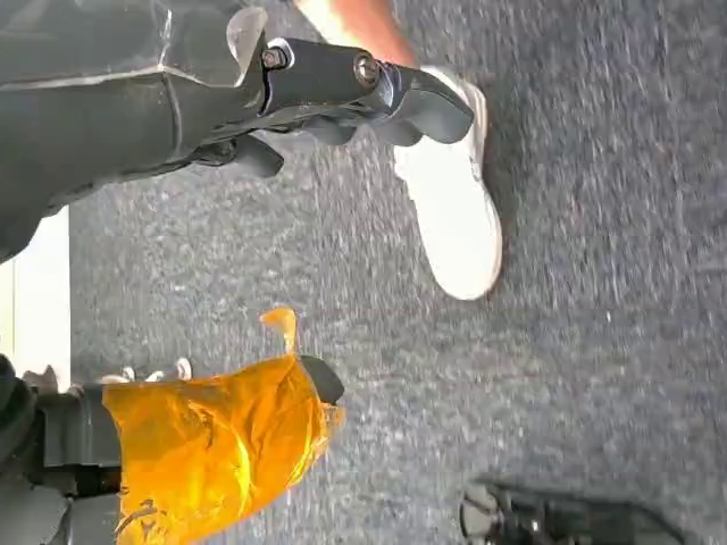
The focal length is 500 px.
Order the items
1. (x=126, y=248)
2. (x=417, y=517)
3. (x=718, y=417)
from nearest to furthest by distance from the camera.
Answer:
(x=718, y=417) < (x=417, y=517) < (x=126, y=248)

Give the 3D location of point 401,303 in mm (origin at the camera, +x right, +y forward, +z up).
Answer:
(55, 732, -46)

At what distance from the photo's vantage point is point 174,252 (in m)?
1.08

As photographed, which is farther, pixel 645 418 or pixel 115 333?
pixel 115 333

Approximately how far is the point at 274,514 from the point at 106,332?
0.69 metres

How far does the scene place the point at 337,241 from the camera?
80.8 cm

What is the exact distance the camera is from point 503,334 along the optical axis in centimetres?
64.2

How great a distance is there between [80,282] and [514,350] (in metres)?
1.22

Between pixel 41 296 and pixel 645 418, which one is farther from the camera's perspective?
pixel 41 296

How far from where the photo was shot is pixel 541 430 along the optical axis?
613 millimetres

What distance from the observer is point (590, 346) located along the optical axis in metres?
0.58

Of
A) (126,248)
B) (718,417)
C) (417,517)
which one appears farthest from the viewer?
(126,248)

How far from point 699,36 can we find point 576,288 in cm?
29.0

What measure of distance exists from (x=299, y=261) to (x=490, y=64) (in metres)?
0.43

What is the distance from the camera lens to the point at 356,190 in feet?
2.59

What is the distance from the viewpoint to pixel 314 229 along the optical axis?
84.1cm

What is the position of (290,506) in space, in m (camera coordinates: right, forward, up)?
(-0.130, 0.858, -0.414)

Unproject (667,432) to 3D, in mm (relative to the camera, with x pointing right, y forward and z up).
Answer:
(323, 539, -170)

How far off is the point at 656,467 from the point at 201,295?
828 millimetres

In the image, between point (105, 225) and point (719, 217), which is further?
point (105, 225)

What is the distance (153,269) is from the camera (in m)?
1.13

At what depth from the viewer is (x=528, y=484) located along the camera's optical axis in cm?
62.1

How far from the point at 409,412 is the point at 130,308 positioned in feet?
2.64
